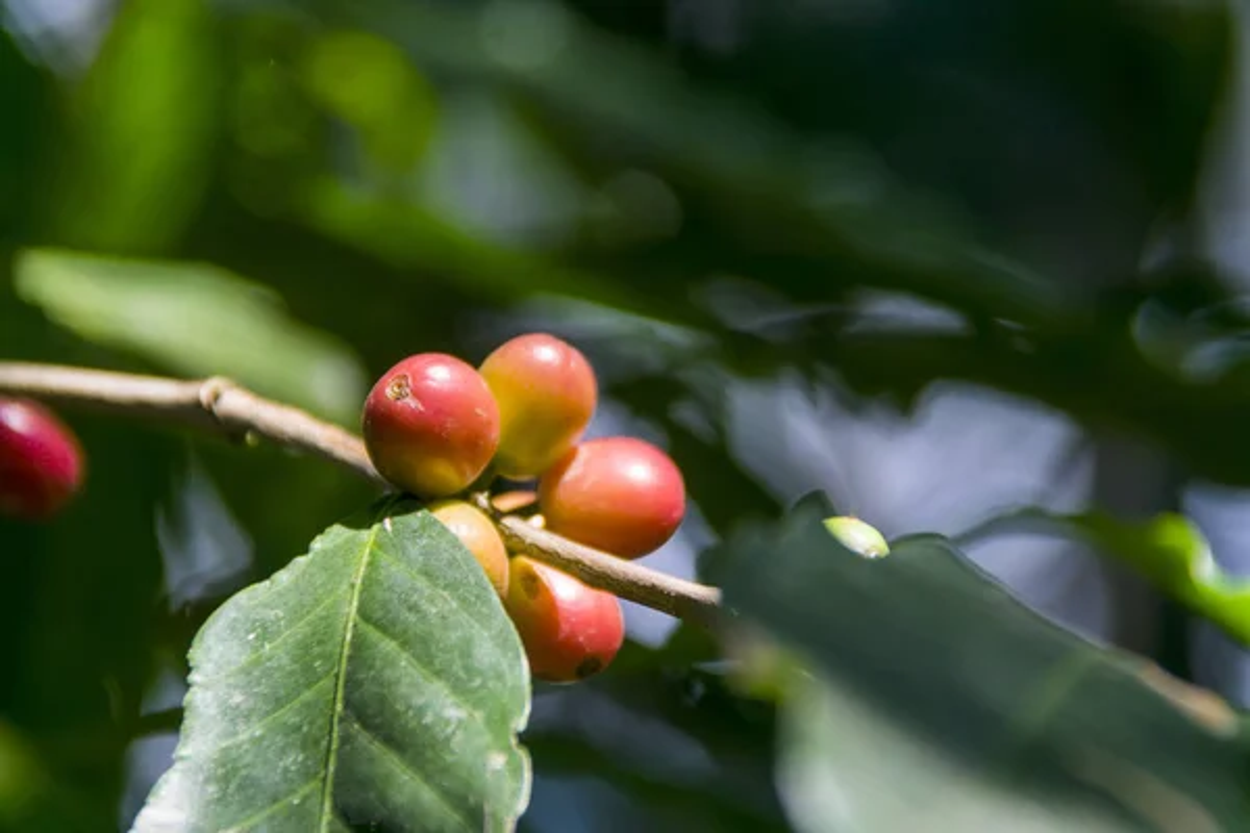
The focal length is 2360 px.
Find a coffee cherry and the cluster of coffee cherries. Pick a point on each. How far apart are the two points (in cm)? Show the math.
Coffee cherry: at (613, 496), depth ~ 23.1 cm
Cluster of coffee cherries: at (542, 450), depth ~ 23.7 cm
Gap in the image plane ~ 0.8 cm
Depth gap = 23.7 - 23.1 = 0.6 cm
Straight-line distance = sqrt(gap in the image plane**2 + depth gap**2) = sqrt(0.8**2 + 0.6**2) = 1.0 cm
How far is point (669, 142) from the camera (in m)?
0.383
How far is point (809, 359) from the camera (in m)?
0.400
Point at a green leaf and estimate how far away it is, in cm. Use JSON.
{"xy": [196, 325], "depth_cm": 33.4}
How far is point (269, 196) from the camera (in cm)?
38.4
